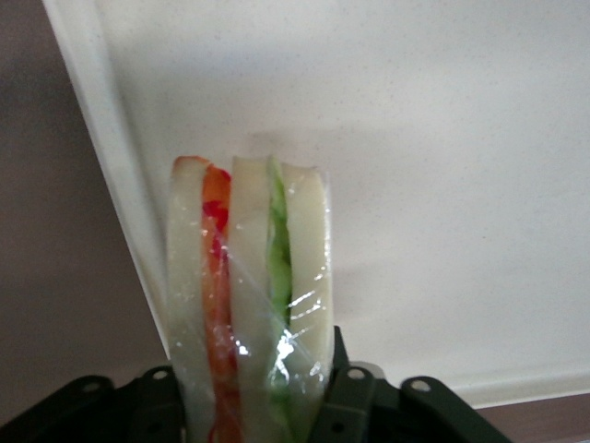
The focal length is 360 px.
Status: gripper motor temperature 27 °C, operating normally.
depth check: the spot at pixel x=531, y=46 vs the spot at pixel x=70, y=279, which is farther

The spot at pixel x=70, y=279.

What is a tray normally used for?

A tray is used for holding or carrying items such as food.

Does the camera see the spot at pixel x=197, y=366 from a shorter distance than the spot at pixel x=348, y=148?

Yes.

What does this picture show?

A black gripper holds a plastic-wrapped sandwich with red and green fillings over a white tray on a brownish surface.

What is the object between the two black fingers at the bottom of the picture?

A wrapped sandwich

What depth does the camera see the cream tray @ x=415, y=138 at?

15.3 centimetres.

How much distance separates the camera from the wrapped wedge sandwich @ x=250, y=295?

10.2 centimetres.

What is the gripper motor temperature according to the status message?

The gripper motor temperature is 27 °C.

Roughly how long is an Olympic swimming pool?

50 metres

